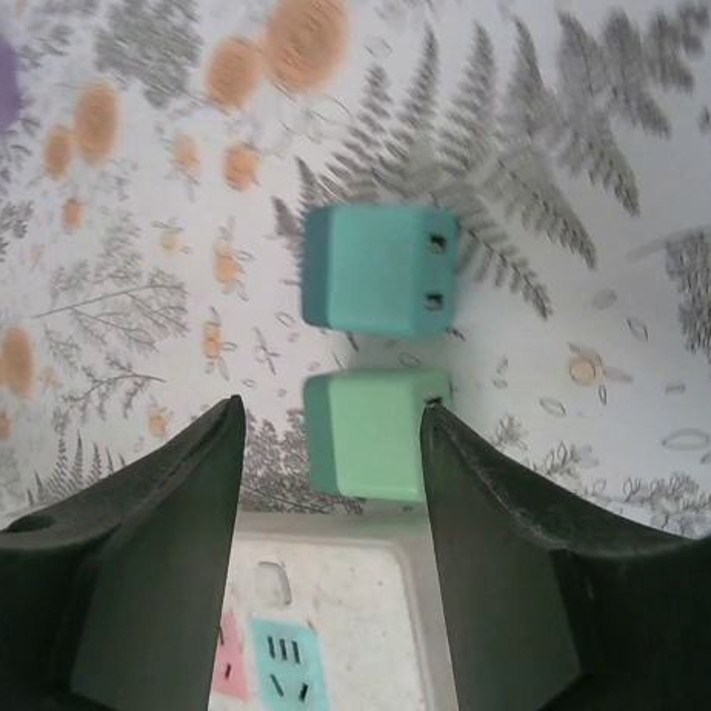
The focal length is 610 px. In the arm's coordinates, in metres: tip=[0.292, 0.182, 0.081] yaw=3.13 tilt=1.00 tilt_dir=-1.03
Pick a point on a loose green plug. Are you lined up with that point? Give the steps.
Loose green plug: pixel (374, 431)
Going straight down, the gripper lands at: (447, 390)
Gap right in the picture ≈ -0.016 m
Gap up in the picture ≈ -0.012 m
Picture right, in the arm's axes = (cos(yaw), sin(yaw)) = (cos(3.13), sin(3.13)) = (-1.000, 0.012)
Picture up, in the arm's axes = (-sin(yaw), cos(yaw)) = (-0.012, -1.000)
Move = gap right * picture right + gap up * picture up = -0.016 * (-1.000, 0.012) + (-0.012) * (-0.012, -1.000) = (0.016, 0.012) m
New position = tip + move = (0.292, 0.182) + (0.016, 0.012) = (0.308, 0.194) m
Distance to move = sqrt(0.016^2 + 0.012^2) = 0.02000 m
Lined up (within 0.02 m)? 0.02000 >= 0.02, so no
